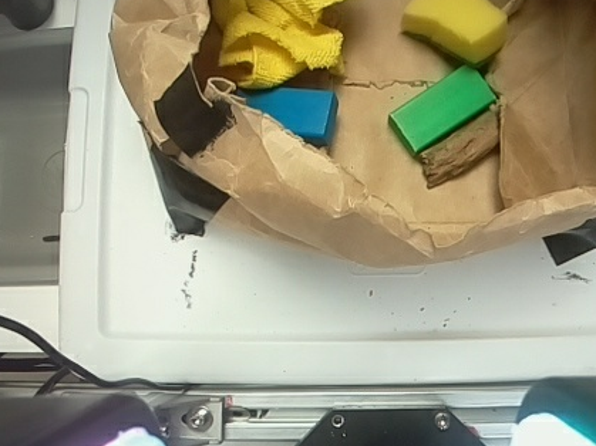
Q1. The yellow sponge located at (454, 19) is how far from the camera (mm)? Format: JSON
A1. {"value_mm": 268}

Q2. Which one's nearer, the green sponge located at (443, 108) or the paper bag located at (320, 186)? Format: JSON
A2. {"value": "paper bag"}

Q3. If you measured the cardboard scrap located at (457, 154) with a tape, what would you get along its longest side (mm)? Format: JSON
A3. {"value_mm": 55}

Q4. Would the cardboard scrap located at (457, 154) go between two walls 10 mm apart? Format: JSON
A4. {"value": false}

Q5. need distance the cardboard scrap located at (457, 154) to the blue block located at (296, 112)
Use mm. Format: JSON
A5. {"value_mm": 100}

